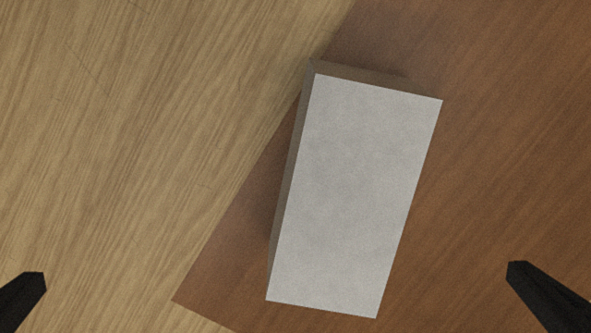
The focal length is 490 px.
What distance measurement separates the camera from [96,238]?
0.276 metres

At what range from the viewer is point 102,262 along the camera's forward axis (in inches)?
11.08

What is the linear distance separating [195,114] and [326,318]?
14.5 centimetres

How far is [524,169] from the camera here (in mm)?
268

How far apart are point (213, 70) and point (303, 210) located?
89mm

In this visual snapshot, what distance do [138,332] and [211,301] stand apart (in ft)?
0.165

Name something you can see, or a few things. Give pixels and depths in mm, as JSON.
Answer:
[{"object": "block", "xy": [347, 187], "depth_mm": 208}]

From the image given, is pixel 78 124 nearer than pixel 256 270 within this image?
Yes

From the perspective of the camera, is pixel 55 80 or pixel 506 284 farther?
pixel 506 284

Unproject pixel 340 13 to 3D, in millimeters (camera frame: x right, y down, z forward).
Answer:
(22, -75, 240)

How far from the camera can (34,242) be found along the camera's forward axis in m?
0.277

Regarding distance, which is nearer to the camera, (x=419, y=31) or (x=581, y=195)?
(x=419, y=31)

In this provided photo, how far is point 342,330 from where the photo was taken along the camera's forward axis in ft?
0.983

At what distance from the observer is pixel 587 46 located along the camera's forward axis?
248mm

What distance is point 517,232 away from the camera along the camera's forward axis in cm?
28.1

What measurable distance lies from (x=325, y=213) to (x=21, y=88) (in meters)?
0.168

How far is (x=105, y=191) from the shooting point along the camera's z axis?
0.877 feet

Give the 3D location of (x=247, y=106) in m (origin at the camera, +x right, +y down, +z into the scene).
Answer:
(-0.025, -0.031, 0.254)
